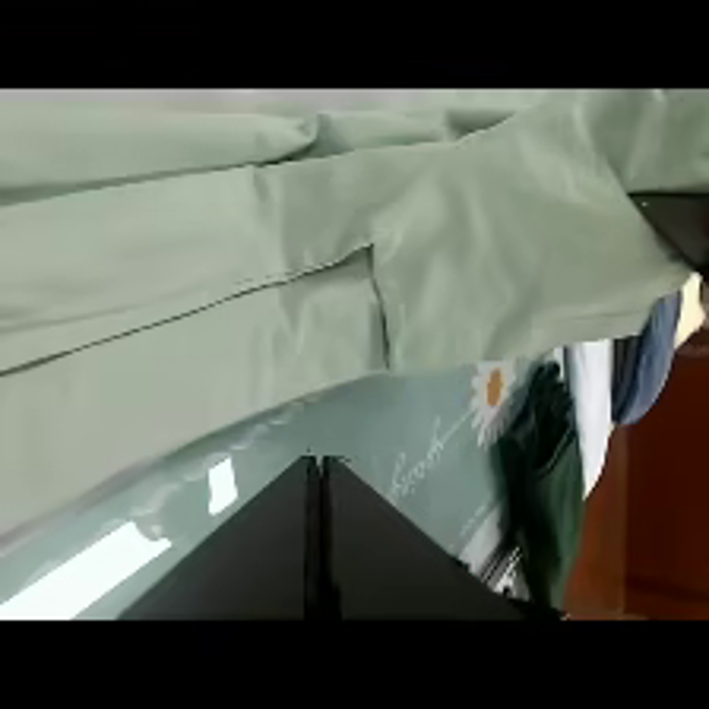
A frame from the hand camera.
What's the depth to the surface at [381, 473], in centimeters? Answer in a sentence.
Along the camera's viewing axis, the surface at [381, 473] is 56 cm out.
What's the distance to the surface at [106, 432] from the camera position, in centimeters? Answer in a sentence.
The surface at [106, 432] appears at a camera distance of 33 cm.
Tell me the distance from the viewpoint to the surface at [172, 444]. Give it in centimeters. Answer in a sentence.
Relative to the camera, the surface at [172, 444] sits at a depth of 37 cm.
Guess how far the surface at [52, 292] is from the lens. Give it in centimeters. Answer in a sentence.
Looking through the camera, the surface at [52, 292] is about 30 cm away.
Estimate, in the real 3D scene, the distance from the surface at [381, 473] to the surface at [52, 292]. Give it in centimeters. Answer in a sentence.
The distance separating the surface at [381, 473] and the surface at [52, 292] is roughly 32 cm.
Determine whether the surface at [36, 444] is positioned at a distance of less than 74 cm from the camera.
Yep
